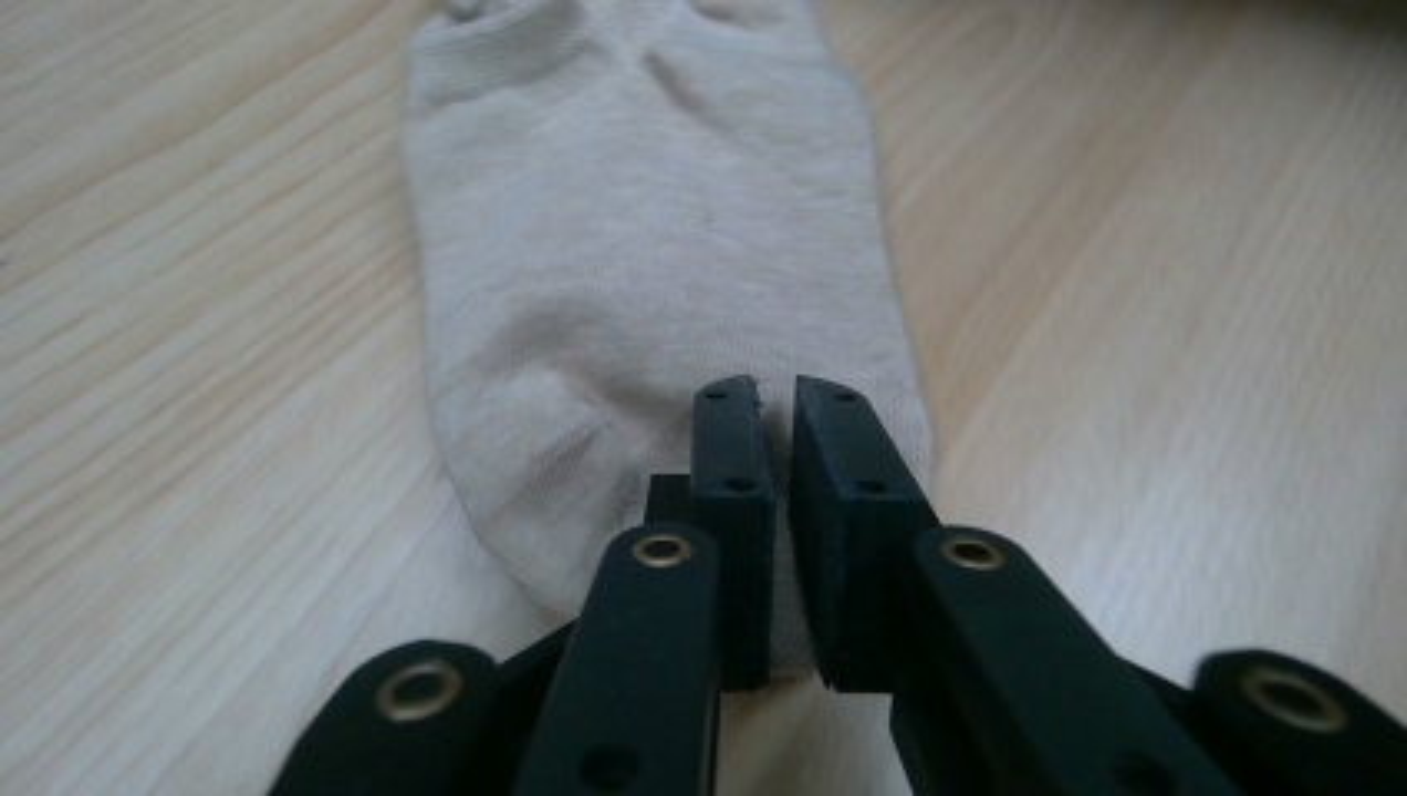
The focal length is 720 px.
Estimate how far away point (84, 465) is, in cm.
11.5
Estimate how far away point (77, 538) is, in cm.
11.0
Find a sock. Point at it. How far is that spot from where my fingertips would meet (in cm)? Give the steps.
Where the fingertips would meet: at (765, 446), depth ≈ 11.4 cm
Sock: at (642, 160), depth ≈ 12.7 cm
Ahead = object depth - fingertip depth = 12.7 - 11.4 = 1.3 cm
Right of the fingertips ≈ -2.0 cm
Down from the fingertips ≈ -4.9 cm
Distance = √(ahead² + right² + down²) = √(1.3² + (-2.0)² + (-4.9)²) = 5.4 cm
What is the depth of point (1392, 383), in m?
0.130
